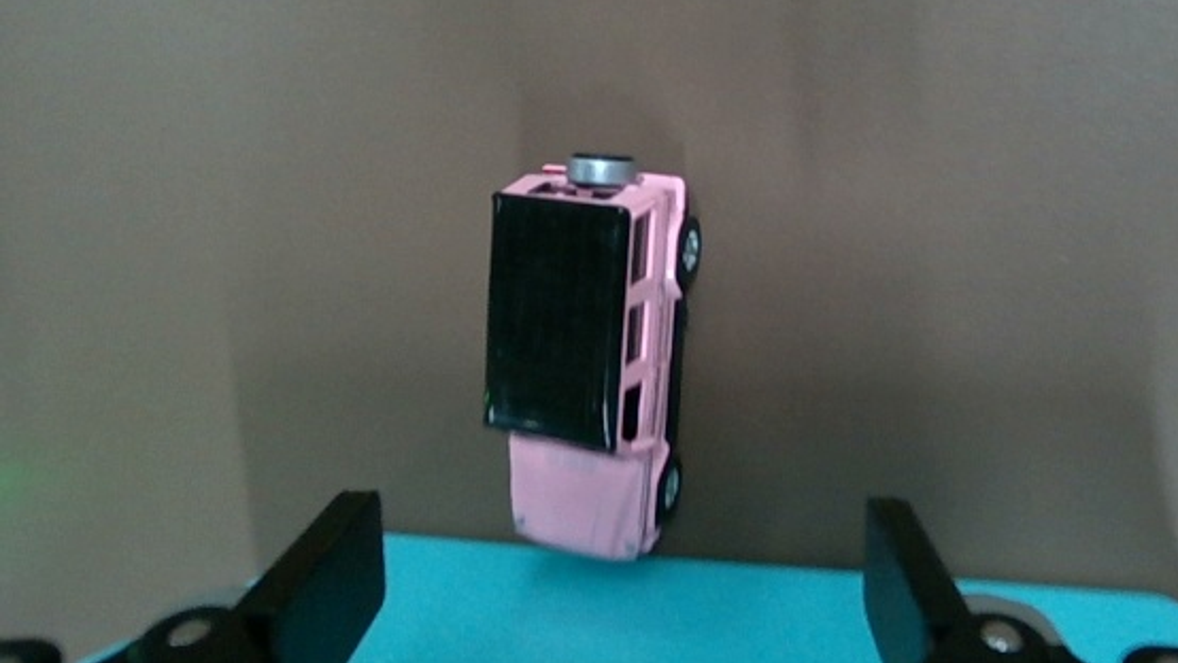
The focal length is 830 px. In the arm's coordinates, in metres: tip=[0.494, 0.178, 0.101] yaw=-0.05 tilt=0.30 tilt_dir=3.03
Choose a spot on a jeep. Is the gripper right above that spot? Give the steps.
Jeep: at (594, 351)
Spot straight below the gripper: (737, 379)
Error right in the picture ~ -0.028 m
Error up in the picture ~ 0.019 m
Picture right, in the arm's axes = (cos(yaw), sin(yaw)) = (cos(-0.05), sin(-0.05)) = (0.999, -0.050)
Picture up, in the arm's axes = (-sin(yaw), cos(yaw)) = (0.050, 0.999)
Move = error right * picture right + error up * picture up = -0.028 * (0.999, -0.050) + 0.019 * (0.050, 0.999) = (-0.027, 0.020) m
Target = tip + move = (0.494, 0.178) + (-0.027, 0.020) = (0.467, 0.198) m
Distance to move = sqrt((-0.027)**2 + 0.020**2) = 0.034 m
Lined up (within 0.02 m)? 0.034 >= 0.02, so no
